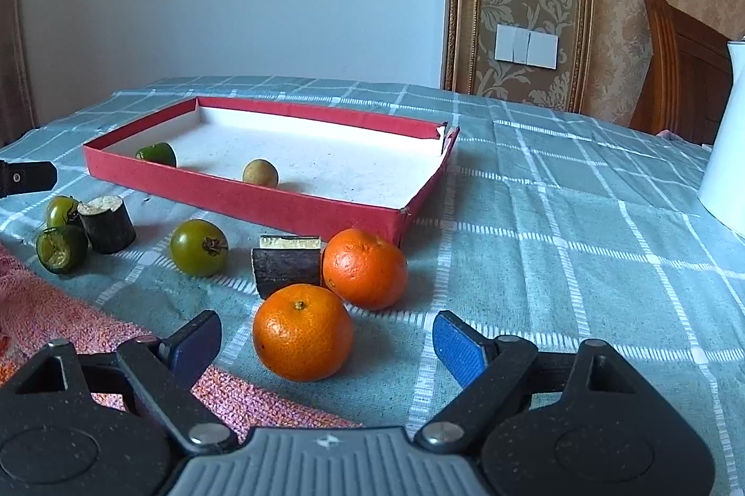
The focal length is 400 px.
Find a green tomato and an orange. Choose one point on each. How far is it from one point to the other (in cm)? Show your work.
Green tomato: at (199, 245), depth ≈ 21.3 cm
Orange: at (303, 333), depth ≈ 15.2 cm
Difference across the image ≈ 6.8 cm
Depth difference = 21.3 - 15.2 = 6.1 cm
Total distance = sqrt(difference across the image^2 + depth difference^2) = sqrt(6.8^2 + 6.1^2) = 9.1 cm
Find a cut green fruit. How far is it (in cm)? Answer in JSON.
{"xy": [60, 247], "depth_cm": 21.3}
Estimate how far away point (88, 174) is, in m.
0.36
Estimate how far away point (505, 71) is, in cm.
84.5
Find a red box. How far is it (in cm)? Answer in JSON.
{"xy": [373, 159], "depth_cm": 37.7}
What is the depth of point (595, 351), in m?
0.08
